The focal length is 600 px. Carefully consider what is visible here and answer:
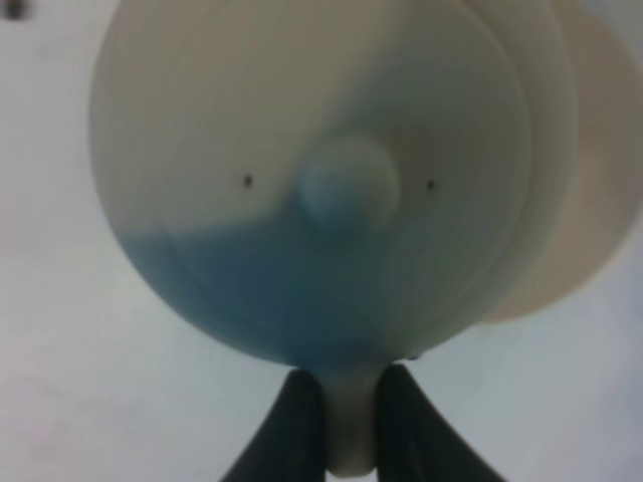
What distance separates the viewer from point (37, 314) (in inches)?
8.31

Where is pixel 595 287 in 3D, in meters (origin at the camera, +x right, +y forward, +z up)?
(0.103, 0.227, -0.016)

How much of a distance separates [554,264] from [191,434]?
14.7 cm

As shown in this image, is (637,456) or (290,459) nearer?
(290,459)

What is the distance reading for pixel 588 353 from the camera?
235 millimetres

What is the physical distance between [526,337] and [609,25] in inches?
4.44

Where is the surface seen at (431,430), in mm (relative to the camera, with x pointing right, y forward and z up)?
(17, 90, -28)

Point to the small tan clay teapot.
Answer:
[332,190]

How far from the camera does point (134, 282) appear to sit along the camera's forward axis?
0.210 m

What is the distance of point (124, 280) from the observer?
0.210 metres

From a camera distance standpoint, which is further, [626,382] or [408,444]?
[626,382]

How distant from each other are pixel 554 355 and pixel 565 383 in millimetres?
13

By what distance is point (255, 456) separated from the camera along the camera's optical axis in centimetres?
8.5

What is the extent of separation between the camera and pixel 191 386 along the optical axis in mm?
222

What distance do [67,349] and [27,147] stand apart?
7.1cm

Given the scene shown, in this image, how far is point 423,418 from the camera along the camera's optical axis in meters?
0.094

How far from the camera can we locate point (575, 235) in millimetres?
218

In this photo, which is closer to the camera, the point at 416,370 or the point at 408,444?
the point at 408,444
